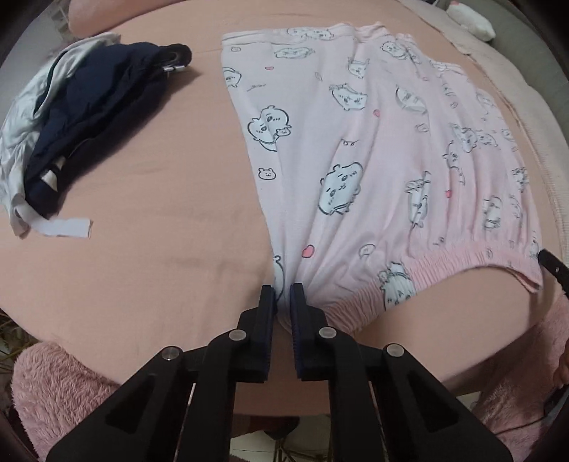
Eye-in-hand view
- Tell me: point 149,142 or point 137,360, which is nearer the camera?
- Point 137,360
- How much farther into the scene does point 171,184 lie than point 172,349?
- About 0.080 m
- is point 140,147 further away than 0.095 m from cam
- Yes
- How far does point 140,147 sit from point 290,278?
- About 0.168 m
